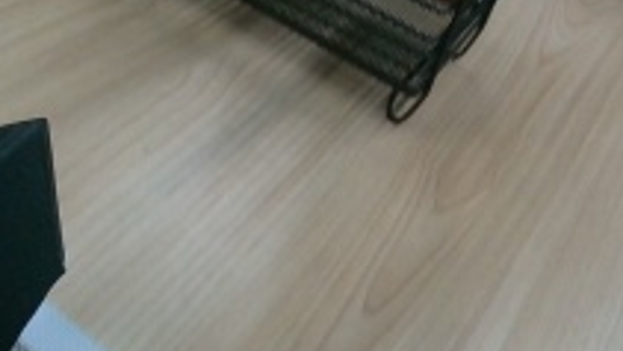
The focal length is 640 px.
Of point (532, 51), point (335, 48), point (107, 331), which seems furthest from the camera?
point (532, 51)

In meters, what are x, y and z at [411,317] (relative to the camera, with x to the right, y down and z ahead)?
(0.037, 0.052, 0.242)

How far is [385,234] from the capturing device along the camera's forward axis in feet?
0.86

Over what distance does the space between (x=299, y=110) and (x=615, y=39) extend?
8.11 inches

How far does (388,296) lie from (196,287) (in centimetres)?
7.1

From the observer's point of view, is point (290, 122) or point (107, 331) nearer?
point (107, 331)

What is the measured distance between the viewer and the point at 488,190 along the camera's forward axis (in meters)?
0.28

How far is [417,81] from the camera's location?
1.040 ft

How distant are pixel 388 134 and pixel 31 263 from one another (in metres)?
0.23

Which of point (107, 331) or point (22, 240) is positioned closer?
point (22, 240)

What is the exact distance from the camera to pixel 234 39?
0.32 metres

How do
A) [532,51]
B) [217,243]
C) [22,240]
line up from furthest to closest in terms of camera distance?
[532,51] → [217,243] → [22,240]

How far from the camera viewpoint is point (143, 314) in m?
0.23

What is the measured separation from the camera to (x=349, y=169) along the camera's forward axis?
0.919 ft

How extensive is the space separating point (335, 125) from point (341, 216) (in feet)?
0.16

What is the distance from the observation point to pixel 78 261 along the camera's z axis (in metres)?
0.23

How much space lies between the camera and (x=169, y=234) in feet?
0.81

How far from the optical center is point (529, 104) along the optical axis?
324mm

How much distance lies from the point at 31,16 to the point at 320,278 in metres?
0.19

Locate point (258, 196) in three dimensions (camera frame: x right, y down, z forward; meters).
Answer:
(-0.022, 0.008, 0.264)

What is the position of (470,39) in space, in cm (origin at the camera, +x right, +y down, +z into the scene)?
(8.1, -6.9, 32.2)

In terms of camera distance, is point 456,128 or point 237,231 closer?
point 237,231

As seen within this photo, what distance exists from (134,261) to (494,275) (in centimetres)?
13.9
